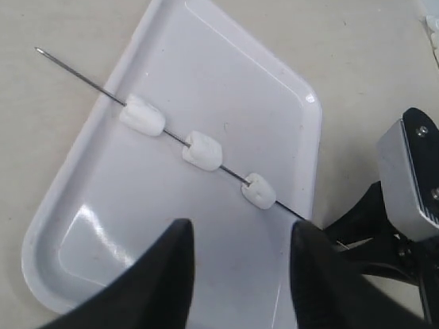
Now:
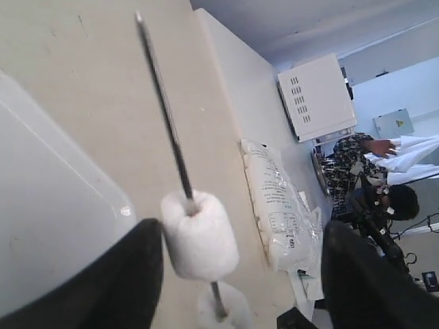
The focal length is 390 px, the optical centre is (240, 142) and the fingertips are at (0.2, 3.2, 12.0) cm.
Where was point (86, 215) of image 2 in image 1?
[276, 104]
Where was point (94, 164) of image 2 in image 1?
[276, 58]
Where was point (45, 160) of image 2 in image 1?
[237, 59]
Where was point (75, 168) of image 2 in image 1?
[261, 63]
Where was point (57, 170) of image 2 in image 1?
[247, 67]
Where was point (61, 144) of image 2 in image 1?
[247, 44]
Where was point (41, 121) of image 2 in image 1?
[228, 26]
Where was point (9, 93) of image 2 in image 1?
[199, 4]
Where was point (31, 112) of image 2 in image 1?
[218, 19]
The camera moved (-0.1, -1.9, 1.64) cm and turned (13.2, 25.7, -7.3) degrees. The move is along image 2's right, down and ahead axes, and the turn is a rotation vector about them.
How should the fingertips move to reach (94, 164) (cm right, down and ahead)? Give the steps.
Match in image 1: (276, 58)
Lens distortion: small
With the camera's turn undone = (276, 58) rotated by (-13.2, -25.7, 7.3) degrees = (101, 142)
Shift in y = 142 - 164 = -22 px
Pixels from centre = 142 - 142 = 0 px
Depth = (focal length × move down - pixels from centre × move ahead) / shift = (390 × (-1.9) - 0 × 1.64) / (-22) = (-741 - 0) / (-22) = -741 / (-22) = 33.7 cm
Right of the camera = (x - centre x) × depth / focal length = (94 - 240) × 33.7 / 390 = -12.6 cm
Down from the camera = (y - centre y) × depth / focal length = (164 - 142) × 33.7 / 390 = 1.9 cm
Offset = (right, down, depth) - fingertips = (-12.6, 1.9, 33.7) - (0.2, 3.2, 12.0) = (-12.8, -1.3, 21.7) cm
Between the fingers? no
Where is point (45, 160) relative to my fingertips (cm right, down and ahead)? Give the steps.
Match in image 1: (237, 59)
Lens distortion: small
With the camera's turn undone = (237, 59) rotated by (-13.2, -25.7, 7.3) degrees = (57, 136)
Shift in y = 136 - 160 = -24 px
Pixels from centre = 136 - 142 = -6 px
Depth = (focal length × move down - pixels from centre × move ahead) / shift = (390 × (-1.9) - (-6) × 1.64) / (-24) = (-741 - (-9.84)) / (-24) = -731.16 / (-24) = 30.5 cm
Right of the camera ≈ -15.1 cm
Down from the camera ≈ 1.4 cm
Offset = (right, down, depth) - fingertips = (-15.1, 1.4, 30.5) - (0.2, 3.2, 12.0) = (-15.3, -1.8, 18.5) cm
Between the fingers? no
